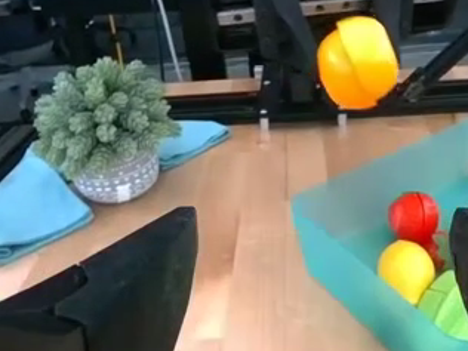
**Question:** From this photo, how wide is the small orange toy fruit at (359, 68)?
**Answer:** Approximately 0.049 metres

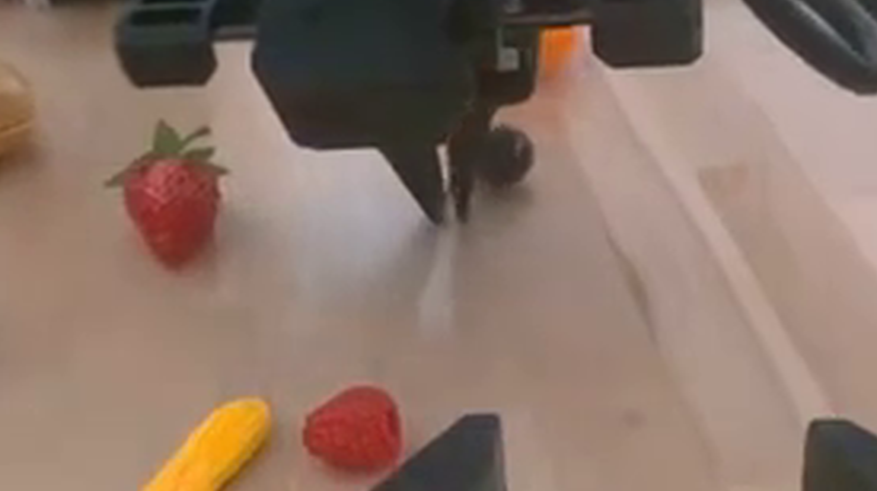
**Question:** From this photo, how wide is the red strawberry at (358, 419)?
**Answer:** Approximately 0.027 metres

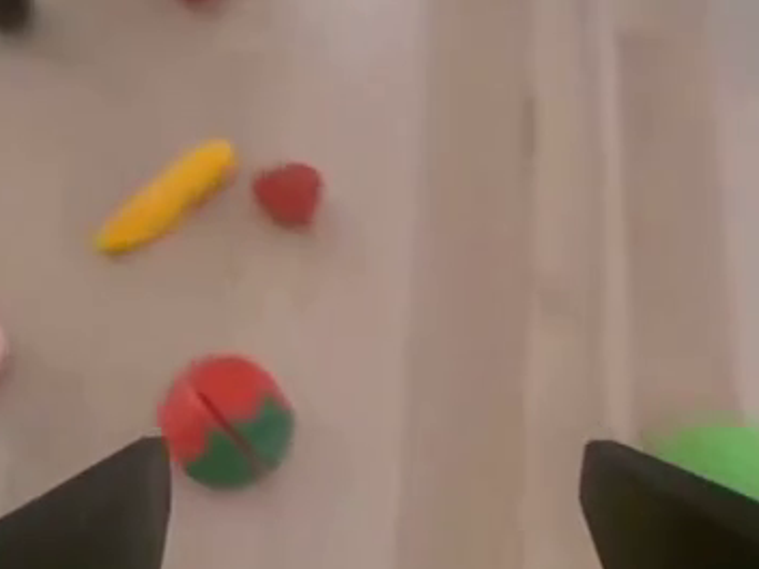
**Question:** From this photo, how wide is the red fruit at (287, 185)?
**Answer:** Approximately 0.025 metres

